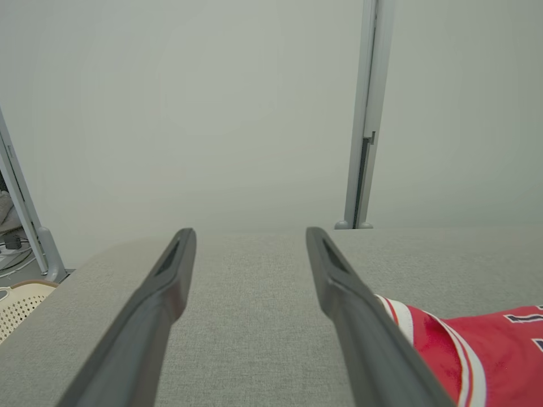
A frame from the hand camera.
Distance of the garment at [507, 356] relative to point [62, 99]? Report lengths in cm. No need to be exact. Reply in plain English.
From point [62, 99] to the garment at [507, 356] it is 99cm.
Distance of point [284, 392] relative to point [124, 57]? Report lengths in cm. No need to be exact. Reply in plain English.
From point [124, 57] to point [284, 392] it is 80cm.
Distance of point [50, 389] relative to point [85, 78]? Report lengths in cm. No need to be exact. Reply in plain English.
From point [85, 78] to point [50, 389] it is 74cm.
